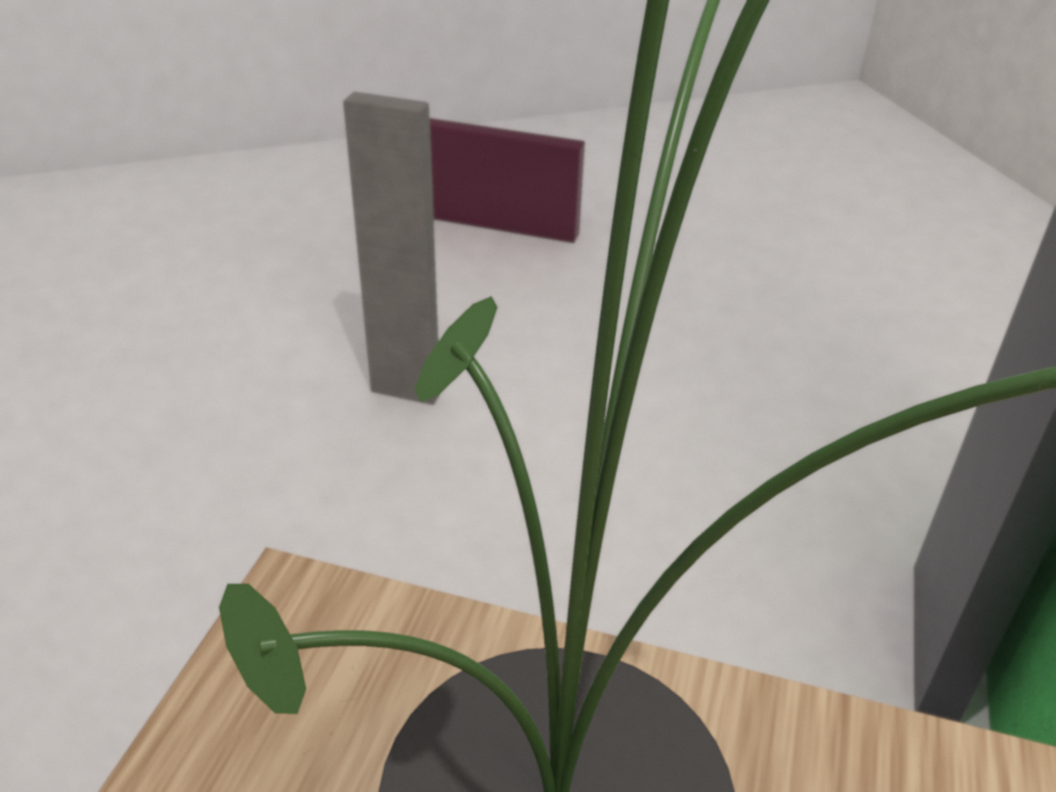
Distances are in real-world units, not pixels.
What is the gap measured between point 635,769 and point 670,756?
1.3 cm

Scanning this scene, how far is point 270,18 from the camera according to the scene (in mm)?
2538

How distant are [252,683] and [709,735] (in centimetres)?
17.0

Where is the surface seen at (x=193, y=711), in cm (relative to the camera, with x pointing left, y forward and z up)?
(15.6, 46.5, -14.7)

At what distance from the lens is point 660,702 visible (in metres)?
0.353

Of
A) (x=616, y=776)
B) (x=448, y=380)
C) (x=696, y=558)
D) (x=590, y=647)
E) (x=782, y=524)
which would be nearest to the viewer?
(x=696, y=558)

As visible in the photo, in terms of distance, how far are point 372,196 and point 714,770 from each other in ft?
4.644

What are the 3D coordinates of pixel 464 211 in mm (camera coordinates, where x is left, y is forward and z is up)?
(153, 2399, 443)

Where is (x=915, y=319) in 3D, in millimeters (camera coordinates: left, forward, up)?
(-833, 2147, 164)

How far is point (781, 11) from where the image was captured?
2991 mm

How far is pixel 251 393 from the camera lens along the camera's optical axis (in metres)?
1.898

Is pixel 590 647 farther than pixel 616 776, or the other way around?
pixel 590 647

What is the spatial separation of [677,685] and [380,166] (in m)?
1.263

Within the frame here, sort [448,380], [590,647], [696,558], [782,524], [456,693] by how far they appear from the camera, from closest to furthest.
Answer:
[696,558], [448,380], [456,693], [590,647], [782,524]

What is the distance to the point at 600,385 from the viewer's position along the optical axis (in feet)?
0.722

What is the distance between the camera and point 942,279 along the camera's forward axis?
2.279 meters

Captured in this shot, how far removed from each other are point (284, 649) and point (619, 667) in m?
0.157

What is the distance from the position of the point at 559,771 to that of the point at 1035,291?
3.599ft

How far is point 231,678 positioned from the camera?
0.480m

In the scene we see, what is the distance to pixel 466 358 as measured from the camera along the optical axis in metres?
0.268

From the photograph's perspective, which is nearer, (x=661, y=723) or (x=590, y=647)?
(x=661, y=723)

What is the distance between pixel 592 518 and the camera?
0.247 meters
